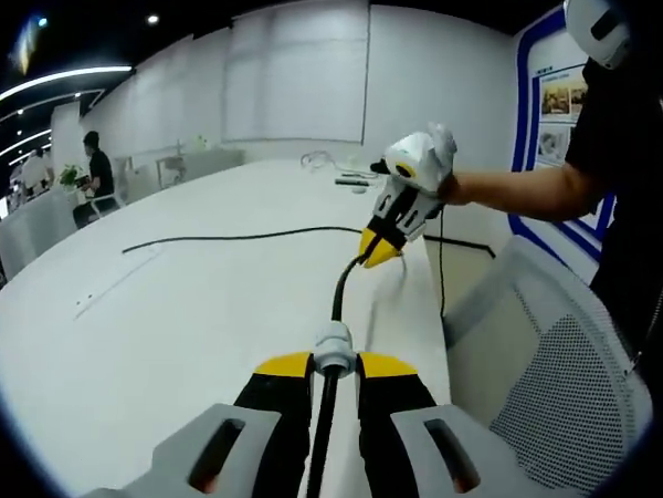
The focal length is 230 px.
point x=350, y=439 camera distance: 16 centimeters.
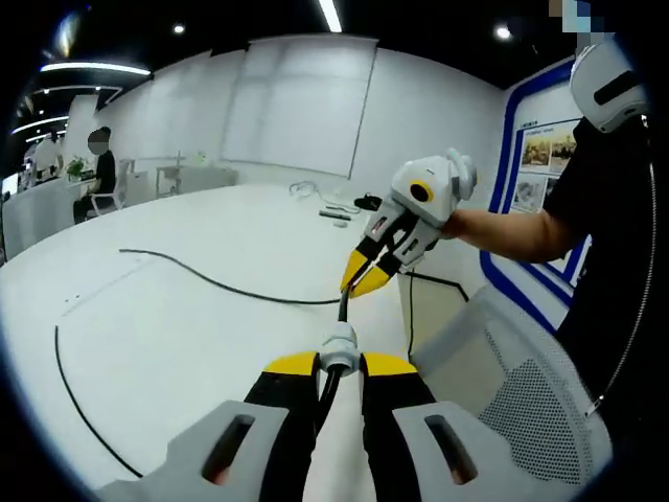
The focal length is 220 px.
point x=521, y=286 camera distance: 125 centimeters.
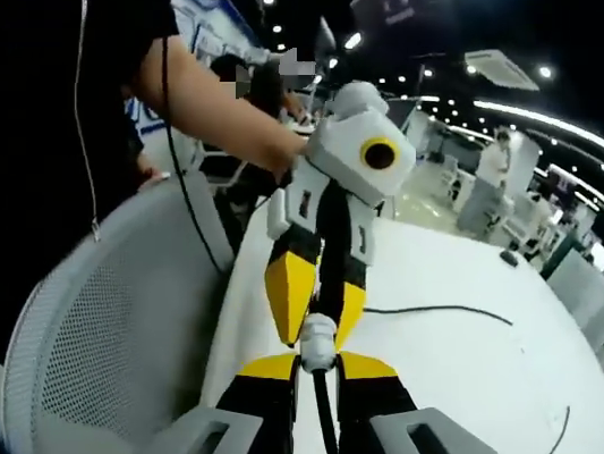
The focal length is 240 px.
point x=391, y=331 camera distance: 34 centimeters.
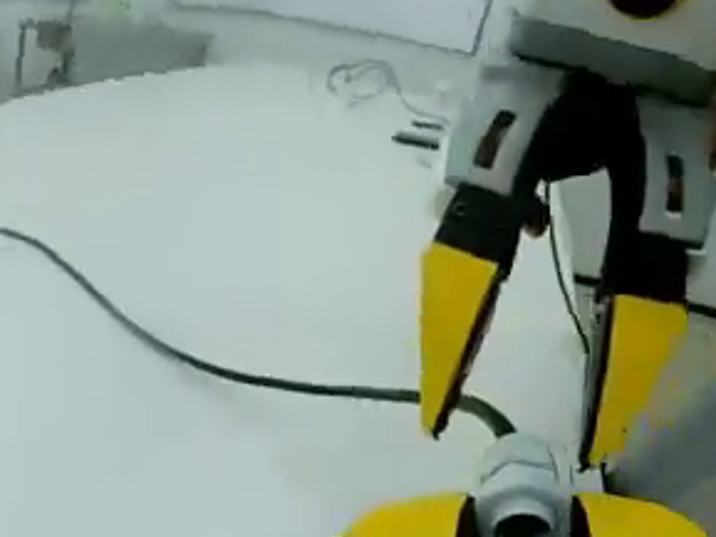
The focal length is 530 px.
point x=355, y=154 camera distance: 93 centimeters.
